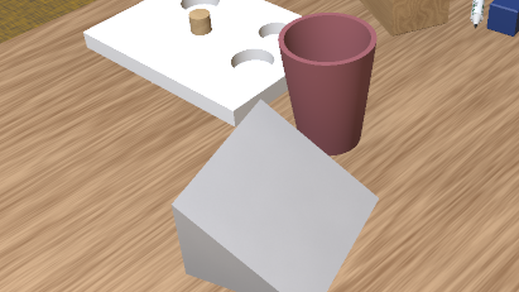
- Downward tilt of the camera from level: 40°
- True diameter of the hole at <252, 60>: 2.6 centimeters
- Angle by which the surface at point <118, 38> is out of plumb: 90°
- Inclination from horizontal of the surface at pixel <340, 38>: 83°
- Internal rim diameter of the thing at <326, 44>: 4.3 centimeters
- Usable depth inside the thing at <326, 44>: 6.0 centimeters
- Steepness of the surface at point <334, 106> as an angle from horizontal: 83°
